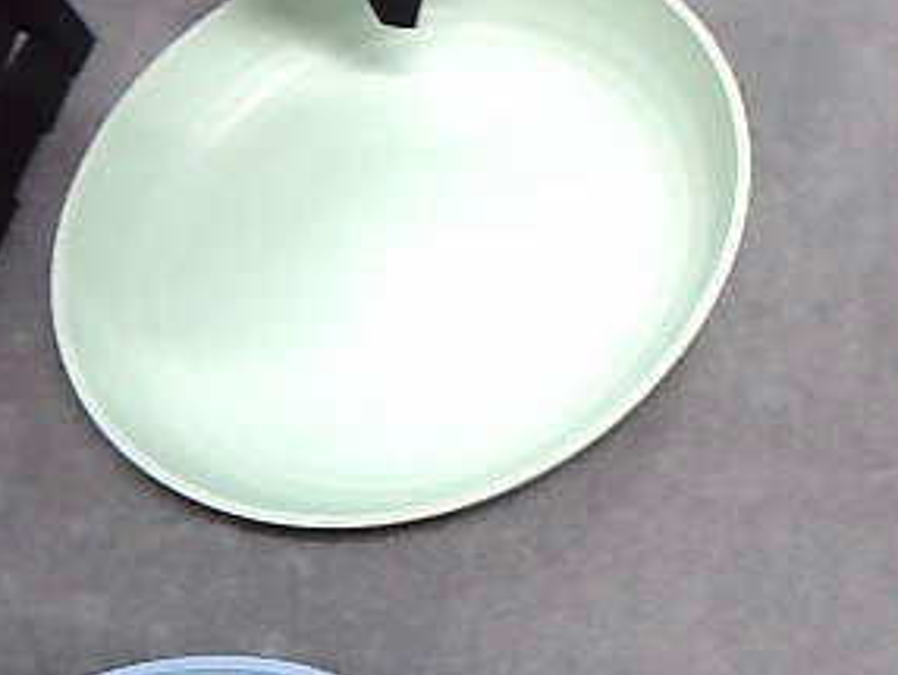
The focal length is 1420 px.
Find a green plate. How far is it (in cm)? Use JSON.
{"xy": [375, 265], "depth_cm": 41.9}
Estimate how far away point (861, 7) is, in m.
0.43
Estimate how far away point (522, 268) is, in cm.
41.0
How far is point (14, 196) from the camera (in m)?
0.46
